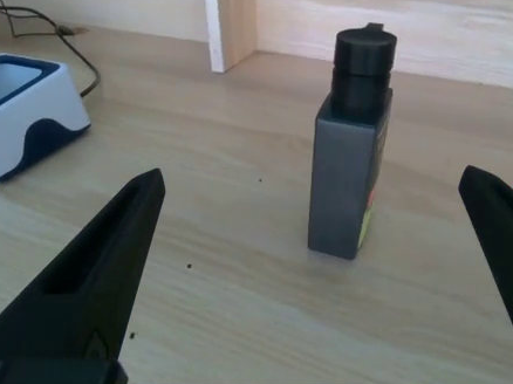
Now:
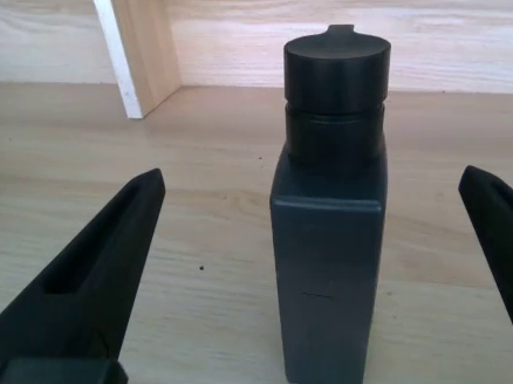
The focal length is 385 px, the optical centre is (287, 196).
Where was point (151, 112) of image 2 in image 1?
[231, 69]
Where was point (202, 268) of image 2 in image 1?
[260, 180]
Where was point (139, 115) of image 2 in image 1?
[222, 70]
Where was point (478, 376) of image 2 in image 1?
[434, 269]
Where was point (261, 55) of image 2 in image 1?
[326, 32]
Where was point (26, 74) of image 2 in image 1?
[132, 25]
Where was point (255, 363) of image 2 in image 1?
[288, 238]
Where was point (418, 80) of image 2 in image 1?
[460, 70]
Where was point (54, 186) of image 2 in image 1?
[157, 114]
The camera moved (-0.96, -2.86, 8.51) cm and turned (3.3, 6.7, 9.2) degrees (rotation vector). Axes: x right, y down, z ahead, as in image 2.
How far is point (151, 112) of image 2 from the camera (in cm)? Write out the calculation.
Same point in image 1: (231, 69)
Lens distortion: small
Corrected for the turn = (231, 69) rotated by (-3.3, -6.7, -9.2) degrees = (167, 104)
Shift in x = 167 - 151 = 16 px
Pixels from centre = 167 - 287 = -120 px
Depth = (focal length · move right - pixels from centre · move ahead) / shift = (385 · (-0.96) - (-120) · 8.51) / 16 = (-369.6 - (-1021.2)) / 16 = 651.6 / 16 = 40.7 cm
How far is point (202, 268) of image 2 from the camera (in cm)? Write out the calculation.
Same point in image 1: (260, 180)
Lens distortion: small
Corrected for the turn = (260, 180) rotated by (-3.3, -6.7, -9.2) degrees = (214, 210)
Shift in y = 210 - 268 = -58 px
Pixels from centre = 210 - 196 = 14 px
Depth = (focal length · move down - pixels from centre · move ahead) / shift = (385 · (-2.86) - 14 · 8.51) / (-58) = (-1101.1 - 119.14) / (-58) = -1220.24 / (-58) = 21.0 cm
